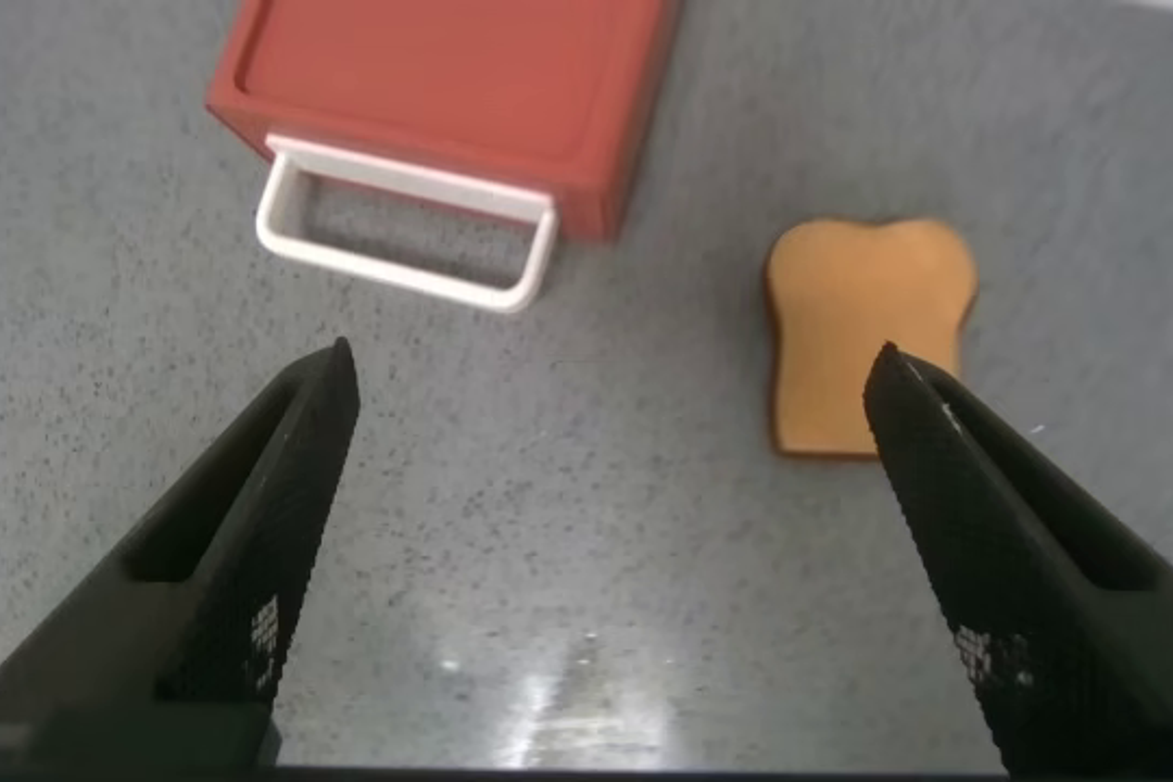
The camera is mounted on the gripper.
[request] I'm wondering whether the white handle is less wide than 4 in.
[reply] yes
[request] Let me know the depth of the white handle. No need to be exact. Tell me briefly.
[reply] 13 in, roughly.
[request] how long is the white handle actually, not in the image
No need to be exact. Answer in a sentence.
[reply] My estimate is 6 in.
